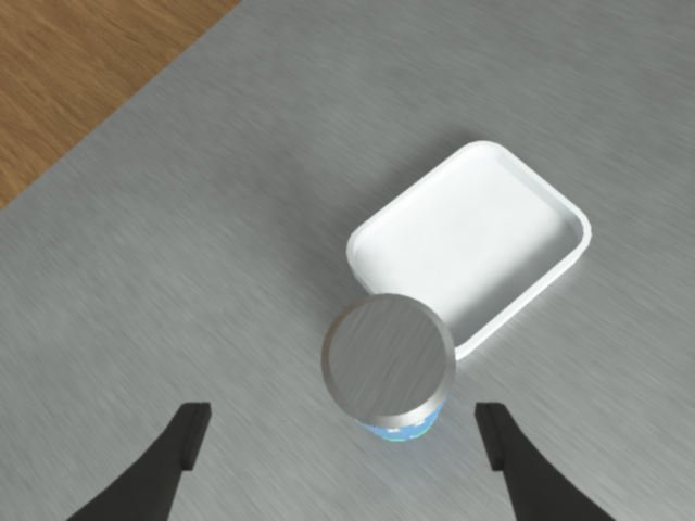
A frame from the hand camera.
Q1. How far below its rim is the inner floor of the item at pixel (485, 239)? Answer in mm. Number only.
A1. 14

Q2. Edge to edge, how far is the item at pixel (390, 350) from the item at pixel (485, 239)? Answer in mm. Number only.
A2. 6

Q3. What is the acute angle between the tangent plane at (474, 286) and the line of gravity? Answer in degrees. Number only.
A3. 90

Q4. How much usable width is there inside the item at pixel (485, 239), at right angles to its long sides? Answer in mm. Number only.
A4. 102

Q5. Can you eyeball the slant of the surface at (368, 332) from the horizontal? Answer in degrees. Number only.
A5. 0

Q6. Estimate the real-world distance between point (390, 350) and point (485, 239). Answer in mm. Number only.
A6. 178

